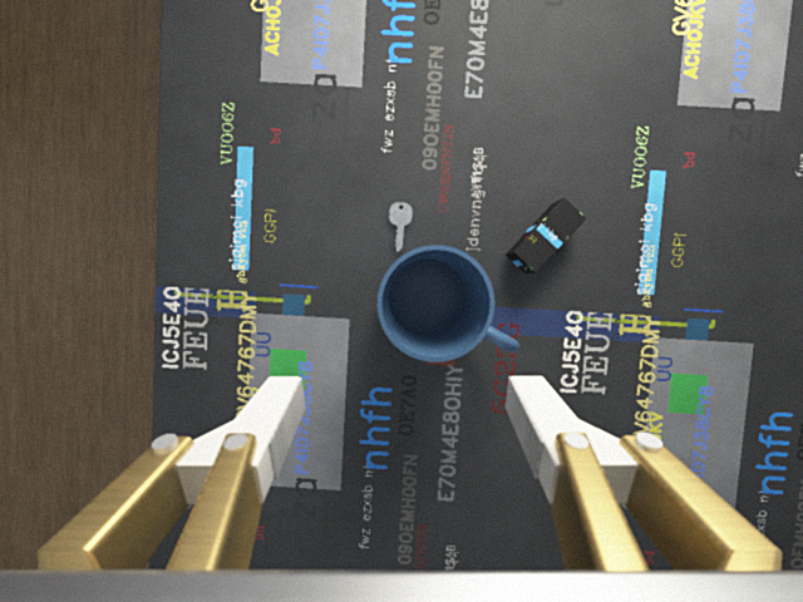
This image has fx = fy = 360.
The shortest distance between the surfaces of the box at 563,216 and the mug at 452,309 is 4.2 cm.
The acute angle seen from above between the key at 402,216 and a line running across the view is 85 deg.
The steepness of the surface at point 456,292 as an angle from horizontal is 0 deg.
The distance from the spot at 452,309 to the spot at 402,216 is 9.5 cm.
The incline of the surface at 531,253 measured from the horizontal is 0 deg.
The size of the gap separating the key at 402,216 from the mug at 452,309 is 1.1 cm.
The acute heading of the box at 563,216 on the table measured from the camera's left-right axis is 48 deg.
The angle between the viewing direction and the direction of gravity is 3 deg.
